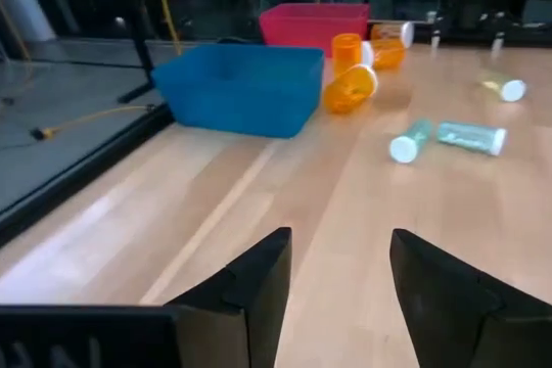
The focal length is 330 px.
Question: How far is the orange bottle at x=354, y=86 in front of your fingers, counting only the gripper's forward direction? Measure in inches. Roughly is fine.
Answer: ~14 in

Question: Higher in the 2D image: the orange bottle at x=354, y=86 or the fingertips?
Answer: the orange bottle at x=354, y=86

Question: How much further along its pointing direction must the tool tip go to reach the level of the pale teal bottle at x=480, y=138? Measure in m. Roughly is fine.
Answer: ~0.23 m

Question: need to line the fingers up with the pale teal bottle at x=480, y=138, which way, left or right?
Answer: right

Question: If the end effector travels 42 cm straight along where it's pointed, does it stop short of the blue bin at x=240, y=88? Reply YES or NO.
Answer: NO

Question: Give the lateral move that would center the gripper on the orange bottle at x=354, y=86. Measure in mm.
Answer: 41 mm to the right

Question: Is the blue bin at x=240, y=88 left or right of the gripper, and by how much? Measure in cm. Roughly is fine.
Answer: 9 cm to the left

